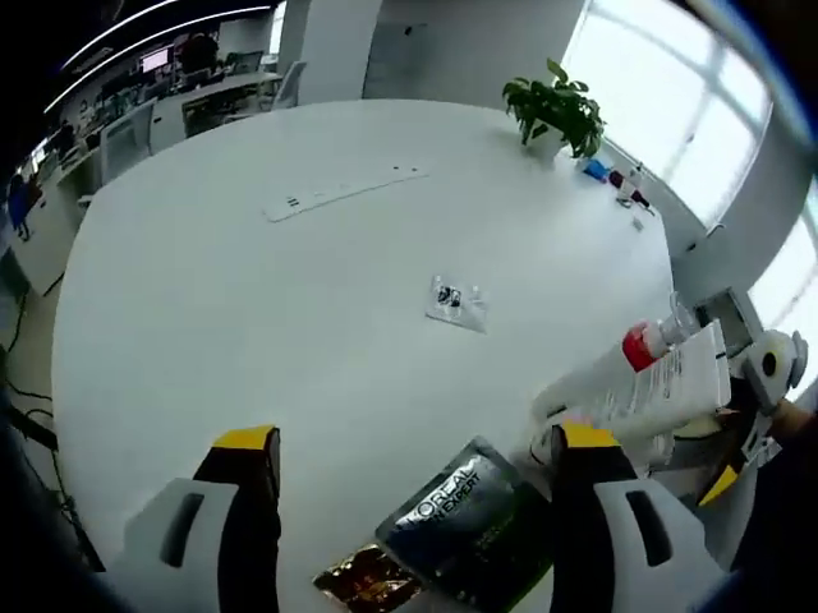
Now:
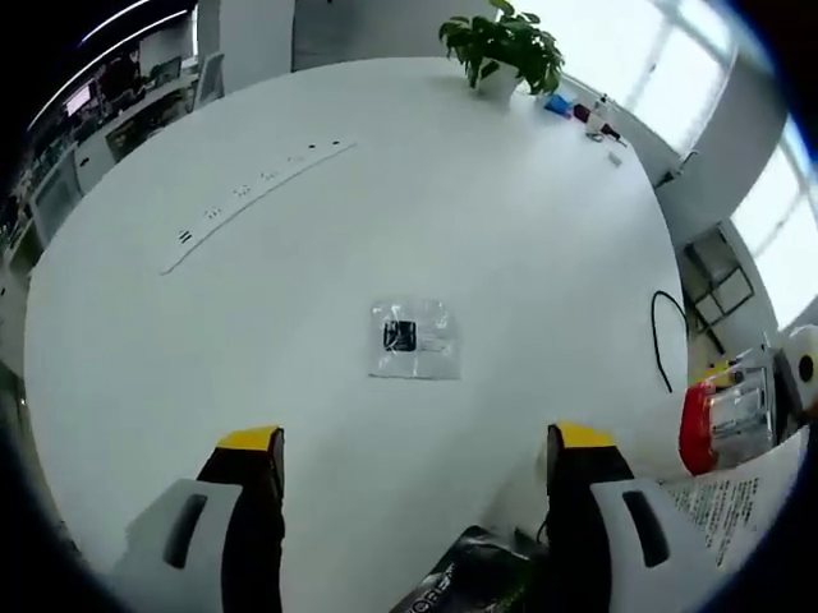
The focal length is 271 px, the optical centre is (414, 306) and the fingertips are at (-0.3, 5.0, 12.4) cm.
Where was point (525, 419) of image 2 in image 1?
[530, 376]
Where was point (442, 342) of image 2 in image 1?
[477, 308]
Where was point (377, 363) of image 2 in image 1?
[432, 307]
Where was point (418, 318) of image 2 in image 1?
[463, 290]
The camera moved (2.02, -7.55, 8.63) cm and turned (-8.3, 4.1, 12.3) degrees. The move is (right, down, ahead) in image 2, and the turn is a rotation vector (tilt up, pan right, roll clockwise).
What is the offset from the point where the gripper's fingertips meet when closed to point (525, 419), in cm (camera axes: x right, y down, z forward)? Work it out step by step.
Same point in image 1: (530, 376)
Lens distortion: too large to triangulate
Estimated depth ≈ 17.4 cm
Right of the camera ≈ 8.2 cm
Down from the camera ≈ 8.3 cm
Offset = (right, down, depth) - fingertips = (8.2, 8.3, 17.4) - (-0.3, 5.0, 12.4) = (8.5, 3.3, 5.0) cm
Between the fingers? no
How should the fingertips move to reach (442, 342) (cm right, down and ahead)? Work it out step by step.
Same point in image 1: (477, 308)
Lens distortion: small
With the camera's turn undone = (477, 308) rotated by (8.3, -4.1, -12.3) degrees = (452, 258)
Disparity in y = 258 - 342 = -84 px
Pixels from centre = 258 - 306 = -48 px
Depth = (focal length * move down - pixels from centre * move ahead) / disparity = (271 * (-7.55) - (-48) * 8.63) / (-84) = (-2046.05 - (-414.24)) / (-84) = -1631.81 / (-84) = 19.4 cm
Right of the camera = (x - centre x) * depth / focal length = (442 - 414) * 19.4 / 271 = 2.0 cm
Down from the camera = (y - centre y) * depth / focal length = (342 - 306) * 19.4 / 271 = 2.6 cm
Offset = (right, down, depth) - fingertips = (2.0, 2.6, 19.4) - (-0.3, 5.0, 12.4) = (2.3, -2.4, 7.0) cm
Between the fingers? no
